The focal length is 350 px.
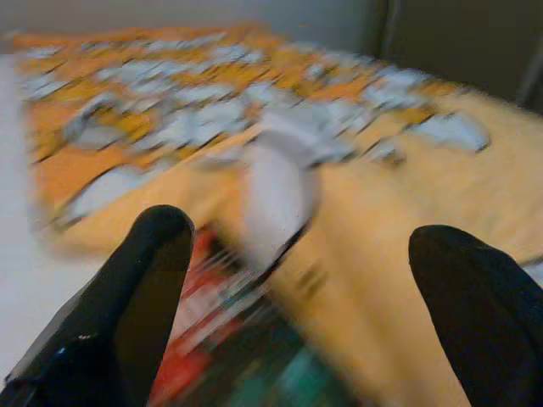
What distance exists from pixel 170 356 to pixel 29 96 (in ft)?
2.29

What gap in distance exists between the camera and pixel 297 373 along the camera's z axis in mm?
228

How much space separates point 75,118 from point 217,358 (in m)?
0.51

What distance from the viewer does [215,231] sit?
1.036 ft

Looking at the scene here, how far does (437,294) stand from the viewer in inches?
3.53

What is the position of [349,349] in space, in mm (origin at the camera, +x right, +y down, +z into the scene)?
(51, 98, 231)

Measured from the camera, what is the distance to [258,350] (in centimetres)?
24.1

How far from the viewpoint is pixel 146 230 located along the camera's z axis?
0.08 m

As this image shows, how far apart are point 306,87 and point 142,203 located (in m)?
0.48

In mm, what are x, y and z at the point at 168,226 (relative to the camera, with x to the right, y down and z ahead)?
(-27, 6, 87)

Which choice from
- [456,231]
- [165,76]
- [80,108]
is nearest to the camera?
[456,231]

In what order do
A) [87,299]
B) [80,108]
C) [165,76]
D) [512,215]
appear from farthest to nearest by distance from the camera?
[165,76] > [80,108] > [512,215] > [87,299]

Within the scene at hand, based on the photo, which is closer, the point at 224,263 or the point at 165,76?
the point at 224,263

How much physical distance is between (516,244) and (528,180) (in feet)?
0.46

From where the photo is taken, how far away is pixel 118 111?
59.0cm

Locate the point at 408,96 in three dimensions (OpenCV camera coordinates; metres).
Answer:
(0.262, -0.210, 0.668)

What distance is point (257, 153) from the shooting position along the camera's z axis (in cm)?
28.5

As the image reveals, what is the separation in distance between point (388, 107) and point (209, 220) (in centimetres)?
44.0

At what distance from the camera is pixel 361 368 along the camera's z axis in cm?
22.4

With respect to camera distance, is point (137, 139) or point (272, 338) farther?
point (137, 139)

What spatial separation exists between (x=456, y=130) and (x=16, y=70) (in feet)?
3.25

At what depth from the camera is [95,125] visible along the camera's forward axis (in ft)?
1.77

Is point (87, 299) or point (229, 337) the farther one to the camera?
point (229, 337)
